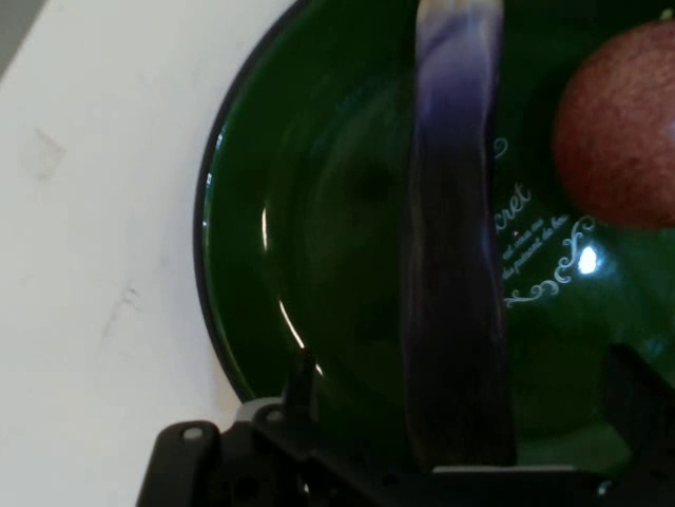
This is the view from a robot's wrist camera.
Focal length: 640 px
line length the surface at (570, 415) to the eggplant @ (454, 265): 8.4 cm
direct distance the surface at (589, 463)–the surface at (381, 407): 8.1 cm
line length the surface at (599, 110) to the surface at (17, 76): 24.8 cm
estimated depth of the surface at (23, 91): 29.2 cm
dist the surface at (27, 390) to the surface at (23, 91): 13.6 cm
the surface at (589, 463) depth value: 24.6 cm
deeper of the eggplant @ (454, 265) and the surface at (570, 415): the surface at (570, 415)
